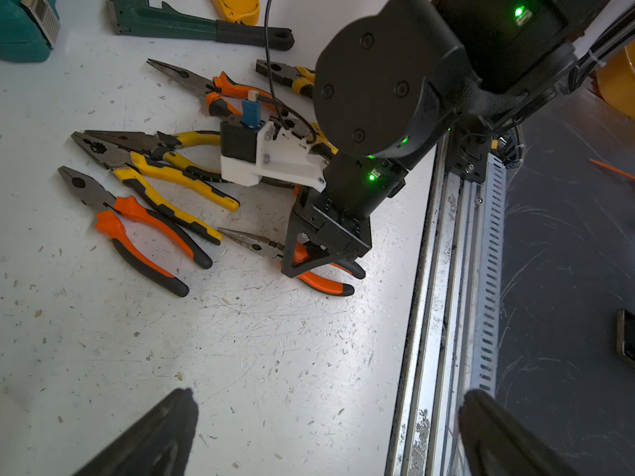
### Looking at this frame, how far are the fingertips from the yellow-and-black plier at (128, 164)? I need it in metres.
~0.309 metres

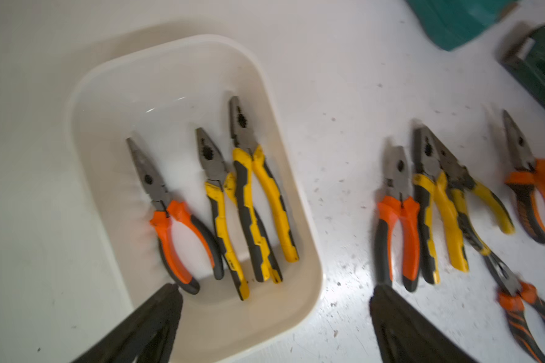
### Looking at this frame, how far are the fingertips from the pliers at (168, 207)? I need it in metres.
~0.162 metres

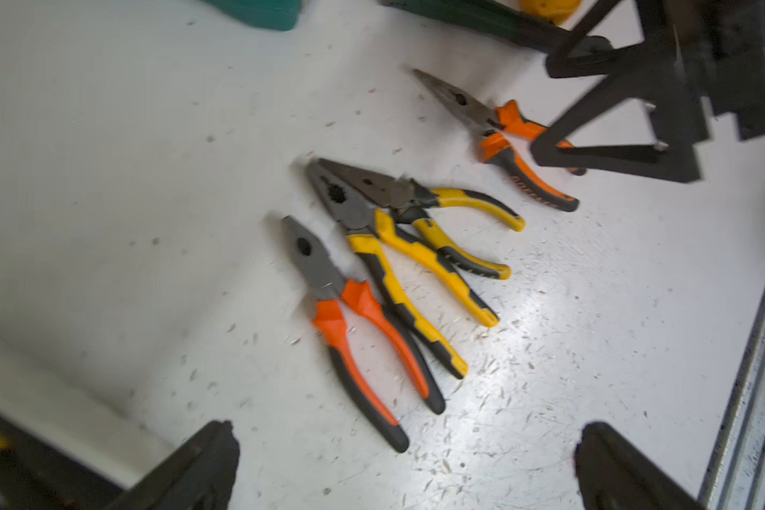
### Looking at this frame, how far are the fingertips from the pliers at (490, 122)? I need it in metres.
~0.237 metres

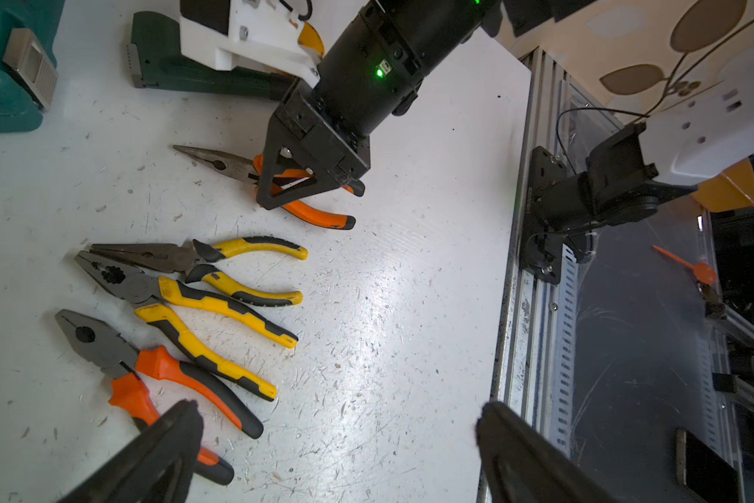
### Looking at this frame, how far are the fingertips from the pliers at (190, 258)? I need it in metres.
~0.188 metres

